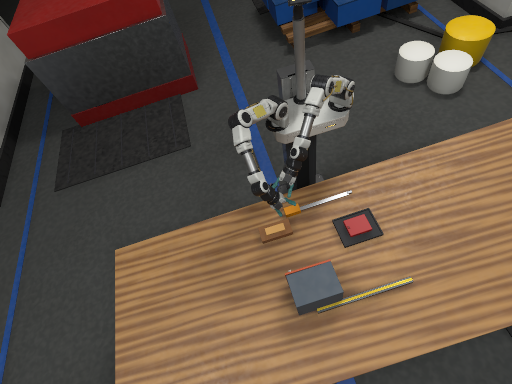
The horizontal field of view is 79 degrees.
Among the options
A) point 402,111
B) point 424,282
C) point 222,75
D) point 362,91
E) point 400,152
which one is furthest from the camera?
point 222,75

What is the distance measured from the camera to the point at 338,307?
1.509 meters

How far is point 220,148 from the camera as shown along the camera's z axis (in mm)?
3370

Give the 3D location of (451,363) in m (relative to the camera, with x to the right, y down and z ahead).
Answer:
(1.252, 1.099, 2.000)

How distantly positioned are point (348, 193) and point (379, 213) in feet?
0.663

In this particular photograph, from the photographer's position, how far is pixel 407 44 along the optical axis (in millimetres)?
3255

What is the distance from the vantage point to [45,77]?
3.394 meters

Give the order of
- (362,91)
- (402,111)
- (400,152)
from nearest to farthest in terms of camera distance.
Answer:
1. (400,152)
2. (402,111)
3. (362,91)

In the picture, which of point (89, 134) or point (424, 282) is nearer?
point (424, 282)

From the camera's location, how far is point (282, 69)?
1696mm

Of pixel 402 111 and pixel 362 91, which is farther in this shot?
pixel 362 91

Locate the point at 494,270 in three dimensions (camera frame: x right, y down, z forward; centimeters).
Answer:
(112.2, 36.9, 146.9)

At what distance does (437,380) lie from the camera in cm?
196.7

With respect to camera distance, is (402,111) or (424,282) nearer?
(424,282)

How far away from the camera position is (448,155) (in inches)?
72.49

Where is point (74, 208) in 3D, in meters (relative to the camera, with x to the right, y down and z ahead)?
(-1.918, 0.174, 3.299)

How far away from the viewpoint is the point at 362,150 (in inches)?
118.56

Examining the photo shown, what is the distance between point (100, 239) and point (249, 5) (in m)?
4.092

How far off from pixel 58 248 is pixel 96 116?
5.684 feet

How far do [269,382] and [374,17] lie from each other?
14.492ft

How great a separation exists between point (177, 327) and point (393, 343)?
1036 millimetres

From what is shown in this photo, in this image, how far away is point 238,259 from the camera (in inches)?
68.39

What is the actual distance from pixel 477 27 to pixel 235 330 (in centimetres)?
362.6
